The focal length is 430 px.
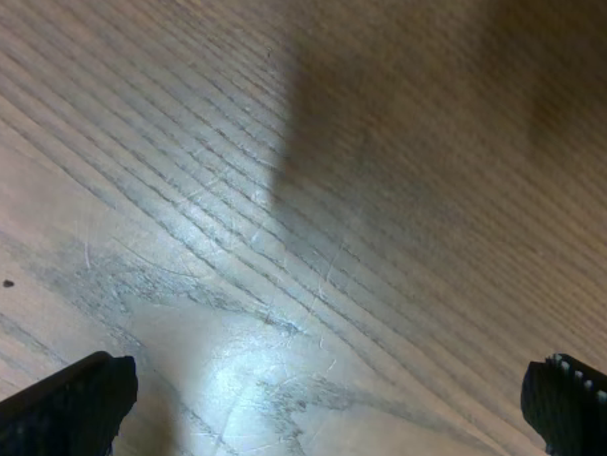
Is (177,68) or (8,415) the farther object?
(177,68)

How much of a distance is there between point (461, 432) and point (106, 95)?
0.197 metres

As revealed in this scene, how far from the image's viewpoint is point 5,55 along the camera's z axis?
0.508 feet

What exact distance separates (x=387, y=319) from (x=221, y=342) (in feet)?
0.227

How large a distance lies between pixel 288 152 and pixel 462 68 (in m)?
0.066

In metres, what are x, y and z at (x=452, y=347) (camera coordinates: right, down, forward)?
(0.061, 0.049, 0.173)

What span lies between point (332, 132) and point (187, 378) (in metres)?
0.121

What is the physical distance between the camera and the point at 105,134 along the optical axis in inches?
6.30

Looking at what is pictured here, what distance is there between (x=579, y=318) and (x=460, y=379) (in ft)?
0.176

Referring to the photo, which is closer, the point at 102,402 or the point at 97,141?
the point at 102,402

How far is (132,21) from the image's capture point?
14.8cm

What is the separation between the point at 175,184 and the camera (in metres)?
0.163

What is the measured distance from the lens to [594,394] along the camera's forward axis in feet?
0.241

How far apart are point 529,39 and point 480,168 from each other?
4.5 centimetres

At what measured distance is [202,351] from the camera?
18.4 cm

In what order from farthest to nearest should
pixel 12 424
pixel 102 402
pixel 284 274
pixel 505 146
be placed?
pixel 284 274, pixel 505 146, pixel 102 402, pixel 12 424

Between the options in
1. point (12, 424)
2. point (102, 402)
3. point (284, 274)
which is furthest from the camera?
point (284, 274)

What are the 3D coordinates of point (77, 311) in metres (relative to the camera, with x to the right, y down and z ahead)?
(-0.093, 0.034, 0.183)

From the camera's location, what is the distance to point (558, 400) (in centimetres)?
8.5

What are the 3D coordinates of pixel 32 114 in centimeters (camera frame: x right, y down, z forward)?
(-9.7, -4.1, 16.0)

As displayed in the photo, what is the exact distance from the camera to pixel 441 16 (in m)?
0.138

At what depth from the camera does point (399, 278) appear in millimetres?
166

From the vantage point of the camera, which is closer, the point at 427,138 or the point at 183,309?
the point at 427,138
